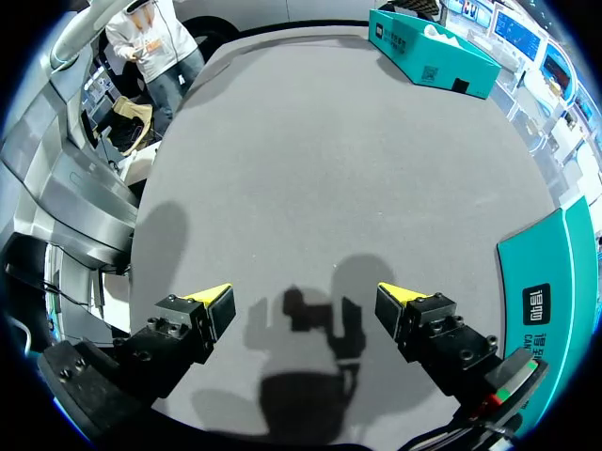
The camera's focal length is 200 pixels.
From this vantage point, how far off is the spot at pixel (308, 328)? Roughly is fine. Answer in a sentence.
The z-distance from the camera to the spot at pixel (308, 328) is 20 centimeters.
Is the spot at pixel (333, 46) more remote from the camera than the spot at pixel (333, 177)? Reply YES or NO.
YES
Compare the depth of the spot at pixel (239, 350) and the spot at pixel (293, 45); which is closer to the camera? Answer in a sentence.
Comparing how far the spot at pixel (239, 350) and the spot at pixel (293, 45) are from the camera, the nearer is the spot at pixel (239, 350).
